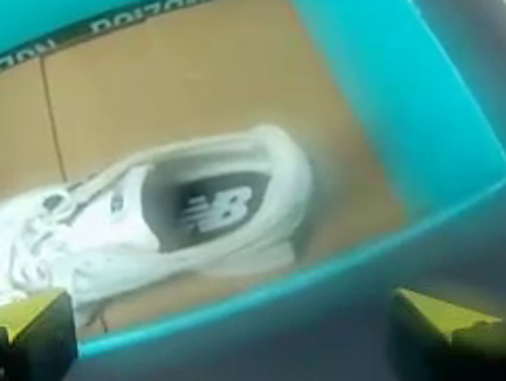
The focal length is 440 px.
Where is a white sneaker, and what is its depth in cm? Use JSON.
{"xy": [216, 206], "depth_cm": 29.5}
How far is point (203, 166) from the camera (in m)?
0.276
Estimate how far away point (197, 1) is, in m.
0.417
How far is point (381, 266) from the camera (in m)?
0.329
